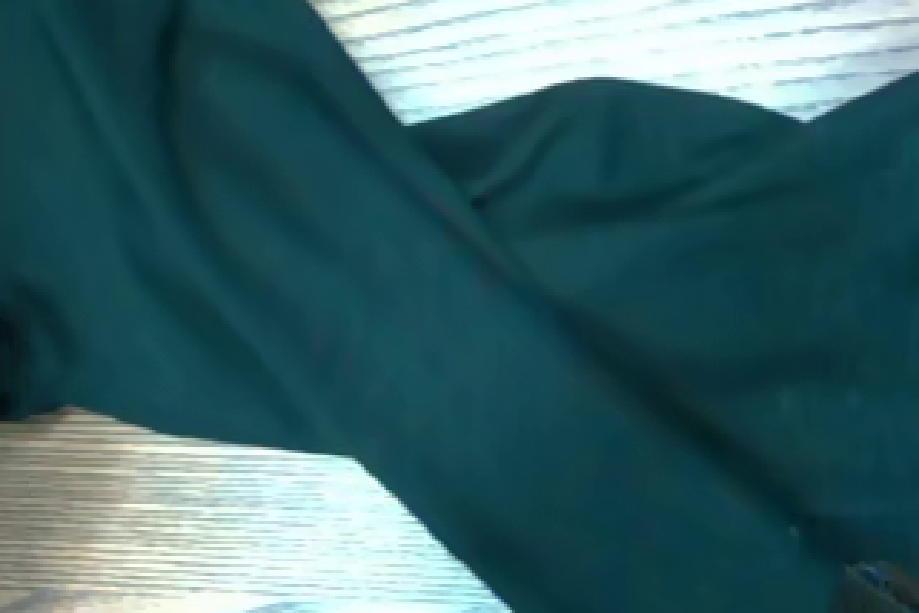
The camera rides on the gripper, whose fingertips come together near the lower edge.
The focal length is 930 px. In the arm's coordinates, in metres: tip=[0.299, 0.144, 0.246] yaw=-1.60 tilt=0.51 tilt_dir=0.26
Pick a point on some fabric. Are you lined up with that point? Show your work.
Fabric: at (657, 316)
Spot straight below the gripper: (498, 405)
Offset right in the image ≈ 0.058 m
Offset up in the image ≈ 0.034 m
Image right, in the arm's axes = (cos(yaw), sin(yaw)) = (cos(-1.60), sin(-1.60)) = (-0.029, -1.000)
Image up, in the arm's axes = (-sin(yaw), cos(yaw)) = (1.000, -0.029)
Move = offset right × image right + offset up × image up = 0.058 × (-0.029, -1.000) + 0.034 × (1.000, -0.029) = (0.032, -0.059) m
Target = tip + move = (0.299, 0.144) + (0.032, -0.059) = (0.331, 0.085) m
Distance to move = √(0.032² + (-0.059)²) = 0.067 m
Lined up (within 0.02 m)? 0.067 ≥ 0.02, so no
